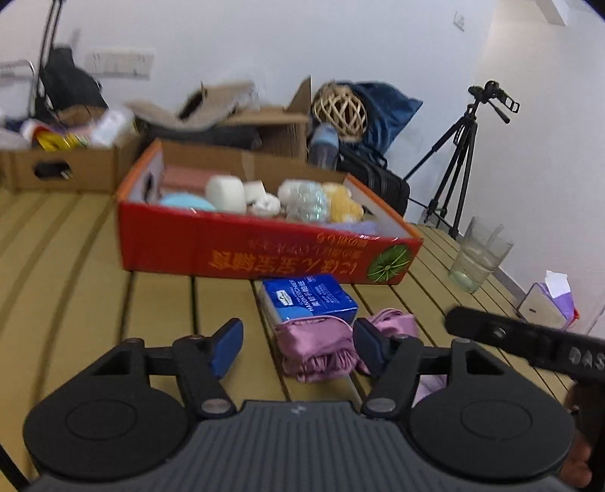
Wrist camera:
What's the distance to the red cardboard box at pixel 265,254 from the camera position? In inches, please. Number only.
10.2

What depth would a depth sensor at the camera report for the surface at 365,41? In inches, please. Number only.
32.6

Along the viewing direction, how far away is the blue tissue pack at pixel 308,299? In inches, please. Number only.
9.5

Taking 13 in as the threshold, is the surface at 178,32 beyond it from the camera? Return a boolean.
True

Let me know the depth of the slatted wooden worktop at pixel 76,265. In inches, please. Number only.
8.2

Does the surface at 408,168 lie farther from the camera than the surface at 481,234? Return a boolean.
True

Tell me how far into the scene the surface at 266,244 sits, measured from the camera. In inches, please. Number only.
10.0

